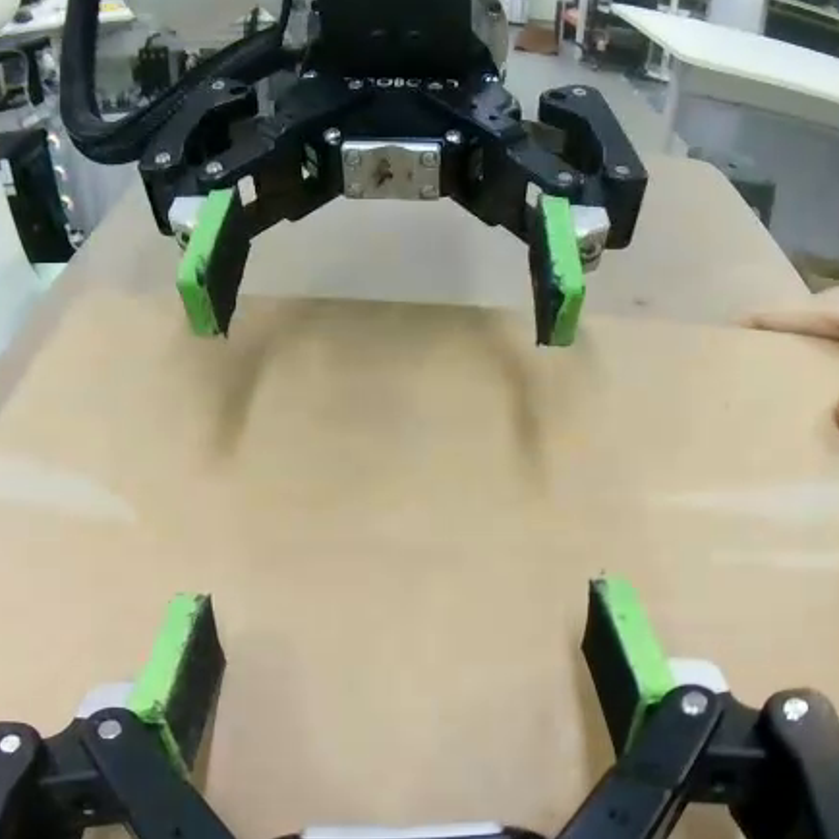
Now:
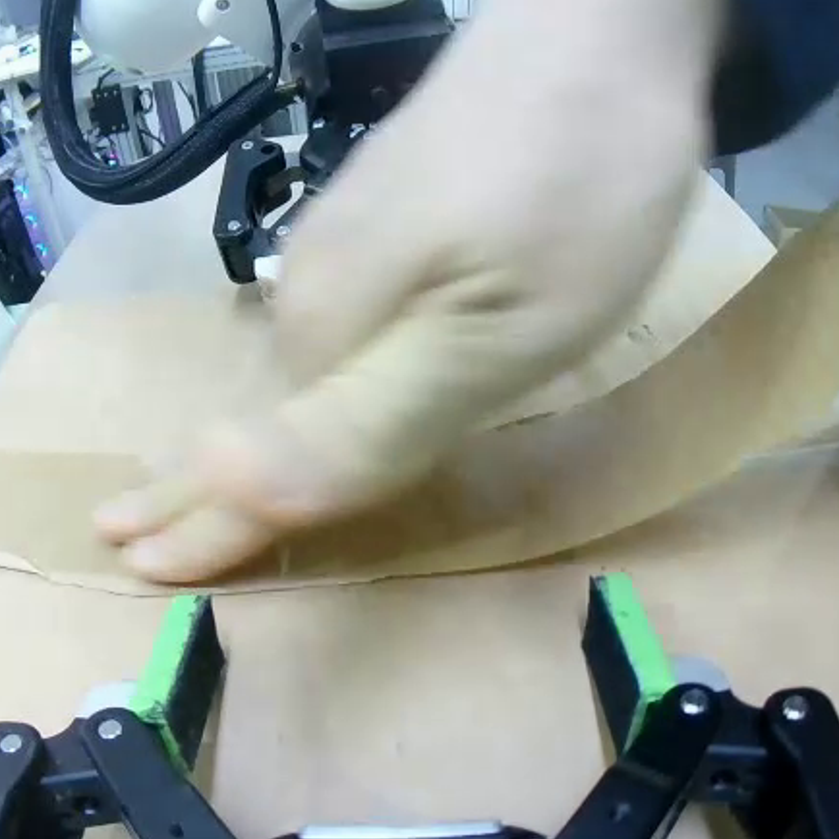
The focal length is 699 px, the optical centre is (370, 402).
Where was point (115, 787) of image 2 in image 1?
on the gripper
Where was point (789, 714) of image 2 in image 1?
on the gripper
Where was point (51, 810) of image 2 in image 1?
on the gripper
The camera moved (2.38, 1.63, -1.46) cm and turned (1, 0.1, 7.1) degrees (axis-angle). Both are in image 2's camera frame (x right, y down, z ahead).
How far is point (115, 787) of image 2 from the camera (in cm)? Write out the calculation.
Same point in image 1: it moves with the camera, so can't triangulate
Estimated depth ≈ 8.5 cm
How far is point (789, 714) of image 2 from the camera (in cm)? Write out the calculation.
Same point in image 1: it moves with the camera, so can't triangulate
Estimated depth ≈ 8.5 cm
